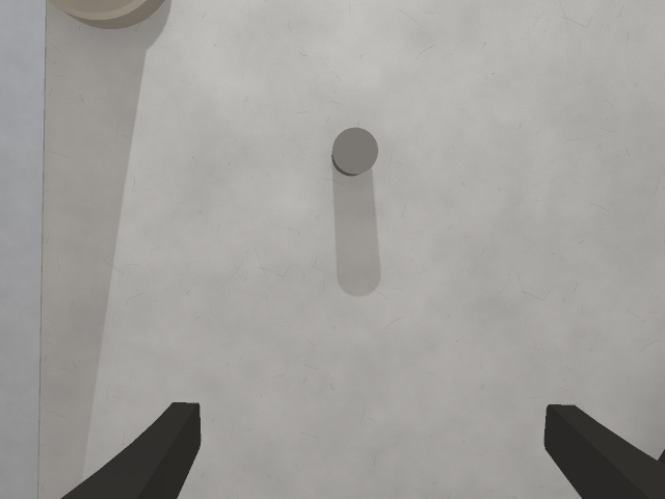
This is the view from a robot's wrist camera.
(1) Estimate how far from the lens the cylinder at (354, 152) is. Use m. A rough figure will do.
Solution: Approximately 0.27 metres.
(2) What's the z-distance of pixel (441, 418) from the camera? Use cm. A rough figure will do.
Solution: Approximately 34 centimetres.
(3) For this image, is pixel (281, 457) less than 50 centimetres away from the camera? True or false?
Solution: True.
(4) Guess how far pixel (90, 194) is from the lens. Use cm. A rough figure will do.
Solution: Approximately 32 centimetres.
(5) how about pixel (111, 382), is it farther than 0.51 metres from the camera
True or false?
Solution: False.
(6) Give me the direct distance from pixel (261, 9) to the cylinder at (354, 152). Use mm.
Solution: Approximately 120 millimetres.
